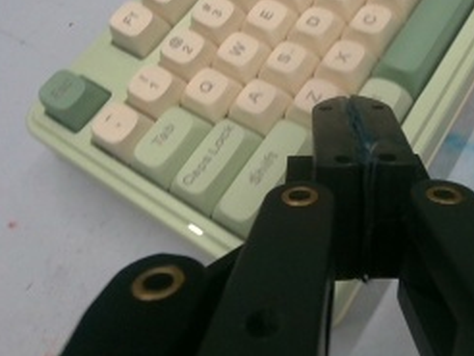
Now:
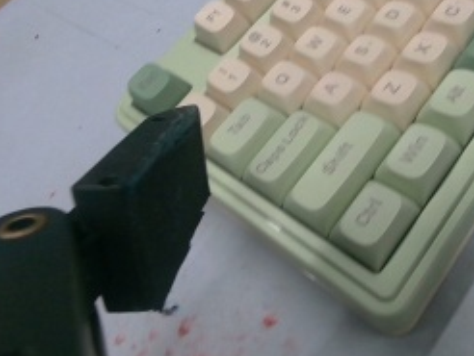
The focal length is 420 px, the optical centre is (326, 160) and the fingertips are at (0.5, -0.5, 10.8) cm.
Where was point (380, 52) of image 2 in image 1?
[302, 60]
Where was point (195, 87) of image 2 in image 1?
[115, 95]
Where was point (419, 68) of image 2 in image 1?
[339, 76]
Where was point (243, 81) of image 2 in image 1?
[166, 90]
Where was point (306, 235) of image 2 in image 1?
[231, 241]
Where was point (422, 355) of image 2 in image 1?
[350, 346]
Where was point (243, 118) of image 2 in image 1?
[168, 128]
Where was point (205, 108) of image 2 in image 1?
[126, 117]
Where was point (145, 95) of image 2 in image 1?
[60, 104]
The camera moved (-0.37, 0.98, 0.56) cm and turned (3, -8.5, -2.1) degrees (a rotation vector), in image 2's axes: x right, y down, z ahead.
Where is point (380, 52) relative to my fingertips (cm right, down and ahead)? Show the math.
Same point in image 1: (302, 60)
Lens distortion: small
Corrected for the turn = (302, 60) rotated by (-3, 8.5, 2.1) degrees = (368, 83)
Parallax in y = 83 - 52 = 31 px
Pixels from centre = 83 - 160 = -77 px
Depth = (focal length × move down - pixels from centre × move ahead) / parallax = (420 × 0.98 - (-77) × 0.56) / 31 = (411.6 - (-43.12)) / 31 = 454.72 / 31 = 14.7 cm
Right of the camera = (x - centre x) × depth / focal length = (380 - 326) × 14.7 / 420 = 1.9 cm
Down from the camera = (y - centre y) × depth / focal length = (52 - 160) × 14.7 / 420 = -3.8 cm
Offset = (right, down, depth) - fingertips = (1.9, -3.8, 14.7) - (0.5, -0.5, 10.8) = (1.4, -3.3, 3.9) cm
Between the fingers? no
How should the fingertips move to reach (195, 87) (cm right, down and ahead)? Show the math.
Same point in image 1: (115, 95)
Lens distortion: small
Corrected for the turn = (115, 95) rotated by (-3, 8.5, 2.1) degrees = (191, 114)
Parallax in y = 114 - 87 = 27 px
Pixels from centre = 114 - 160 = -46 px
Depth = (focal length × move down - pixels from centre × move ahead) / parallax = (420 × 0.98 - (-46) × 0.56) / 27 = (411.6 - (-25.76)) / 27 = 437.36 / 27 = 16.2 cm
Right of the camera = (x - centre x) × depth / focal length = (195 - 326) × 16.2 / 420 = -5.1 cm
Down from the camera = (y - centre y) × depth / focal length = (87 - 160) × 16.2 / 420 = -2.8 cm
Offset = (right, down, depth) - fingertips = (-5.1, -2.8, 16.2) - (0.5, -0.5, 10.8) = (-5.6, -2.3, 5.4) cm
Between the fingers? no
